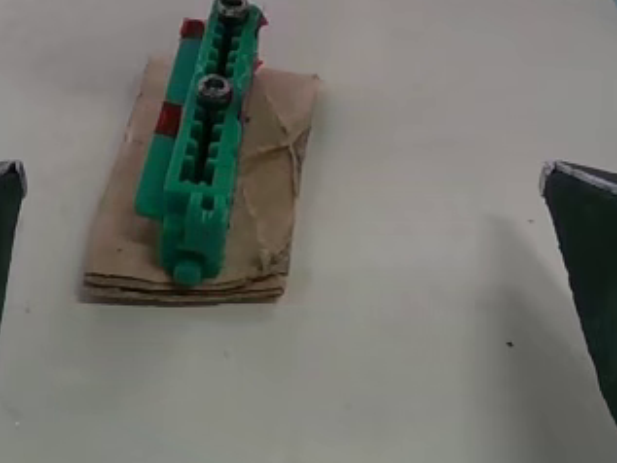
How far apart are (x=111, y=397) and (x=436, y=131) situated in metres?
0.069

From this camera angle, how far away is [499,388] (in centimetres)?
10.2

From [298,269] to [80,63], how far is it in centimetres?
5.8

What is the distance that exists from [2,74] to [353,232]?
0.223 ft

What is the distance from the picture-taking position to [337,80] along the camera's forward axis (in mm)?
138

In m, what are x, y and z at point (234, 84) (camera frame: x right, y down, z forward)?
(-0.011, -0.021, 0.109)

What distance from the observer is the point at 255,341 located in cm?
10.2

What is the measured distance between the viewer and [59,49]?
13.6 cm

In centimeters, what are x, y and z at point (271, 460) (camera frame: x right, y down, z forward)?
(-0.5, 2.6, 9.2)

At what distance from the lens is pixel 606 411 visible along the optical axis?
10.1cm

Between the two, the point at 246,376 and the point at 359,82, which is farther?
the point at 359,82

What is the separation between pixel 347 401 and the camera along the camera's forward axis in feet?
0.322

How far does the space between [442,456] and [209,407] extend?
0.028 meters

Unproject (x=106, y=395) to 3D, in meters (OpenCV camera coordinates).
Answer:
(-0.025, 0.020, 0.094)

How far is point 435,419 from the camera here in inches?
3.87

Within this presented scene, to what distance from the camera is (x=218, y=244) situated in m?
0.099

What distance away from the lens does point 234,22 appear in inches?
4.63

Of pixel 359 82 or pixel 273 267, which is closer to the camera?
pixel 273 267

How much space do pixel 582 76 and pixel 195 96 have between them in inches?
3.05

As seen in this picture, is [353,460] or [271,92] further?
[271,92]

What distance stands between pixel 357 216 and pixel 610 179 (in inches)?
1.46
